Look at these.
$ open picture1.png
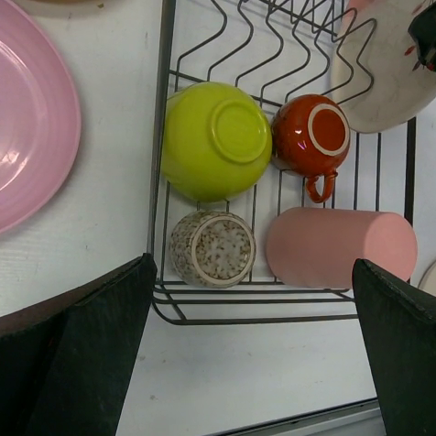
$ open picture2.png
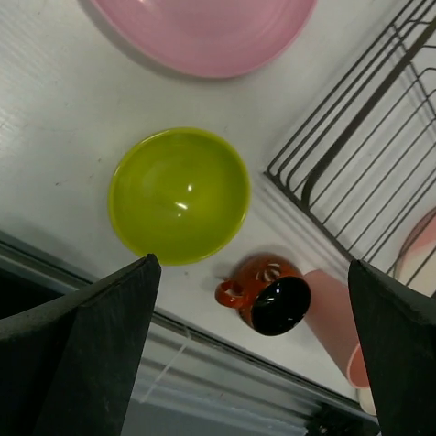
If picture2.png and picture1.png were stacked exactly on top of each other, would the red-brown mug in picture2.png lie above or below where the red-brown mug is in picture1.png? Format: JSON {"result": "below"}
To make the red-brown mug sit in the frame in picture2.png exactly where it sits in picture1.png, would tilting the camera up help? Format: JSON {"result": "no"}
